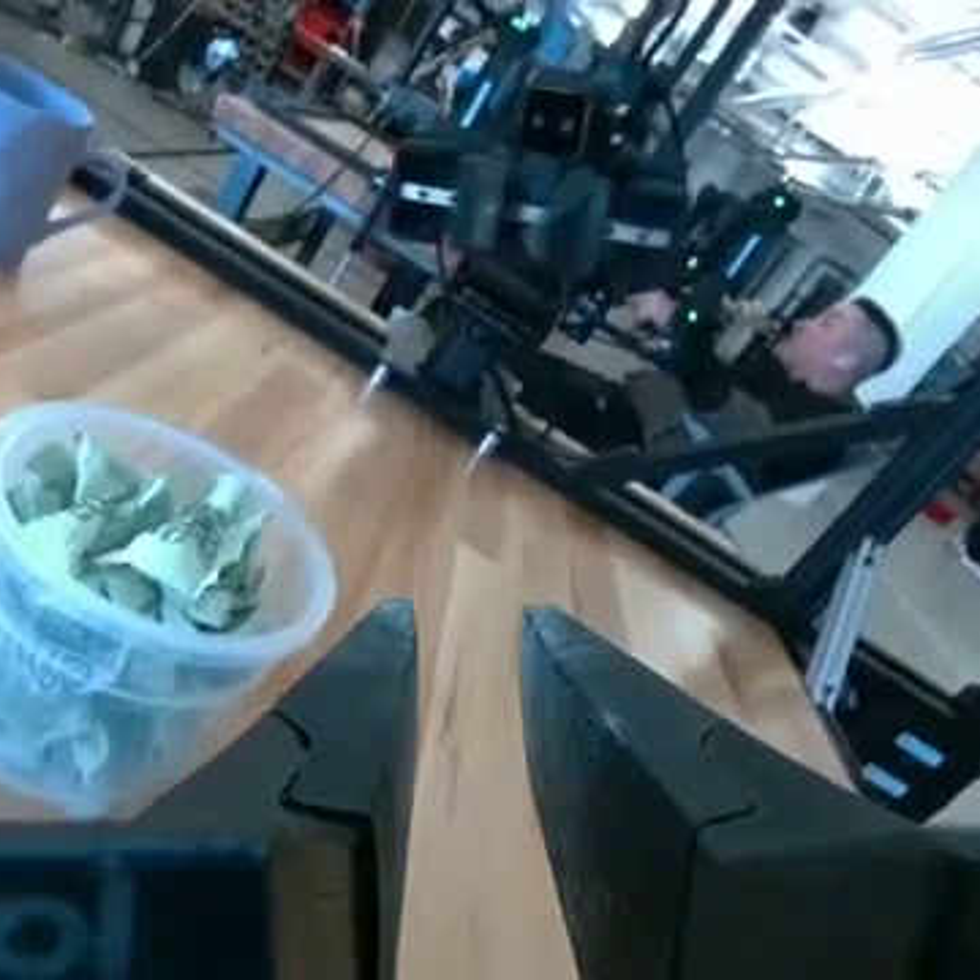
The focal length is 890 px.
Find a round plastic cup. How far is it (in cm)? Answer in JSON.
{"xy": [85, 690], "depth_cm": 21.5}
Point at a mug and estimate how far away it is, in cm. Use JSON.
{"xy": [1, 123], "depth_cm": 47.0}
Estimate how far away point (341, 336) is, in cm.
75.7
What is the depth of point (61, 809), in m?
0.257
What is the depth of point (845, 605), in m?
0.780
